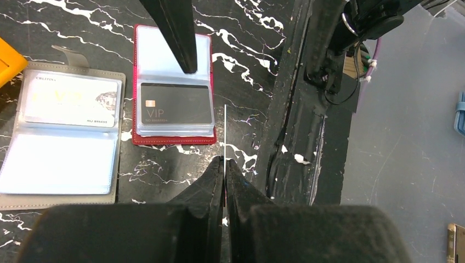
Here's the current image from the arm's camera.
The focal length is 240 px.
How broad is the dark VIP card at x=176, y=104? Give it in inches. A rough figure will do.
My estimate is 2 inches.
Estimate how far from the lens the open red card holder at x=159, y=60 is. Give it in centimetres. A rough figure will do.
Roughly 30 centimetres from the viewpoint.
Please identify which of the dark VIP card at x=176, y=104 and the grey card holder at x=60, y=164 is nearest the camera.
The grey card holder sits closer.
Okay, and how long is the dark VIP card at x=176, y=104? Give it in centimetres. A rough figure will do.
Roughly 9 centimetres at its longest.
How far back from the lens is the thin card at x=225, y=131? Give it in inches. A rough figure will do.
I'd say 13 inches.
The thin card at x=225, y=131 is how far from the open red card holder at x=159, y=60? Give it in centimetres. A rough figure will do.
Around 12 centimetres, point to point.
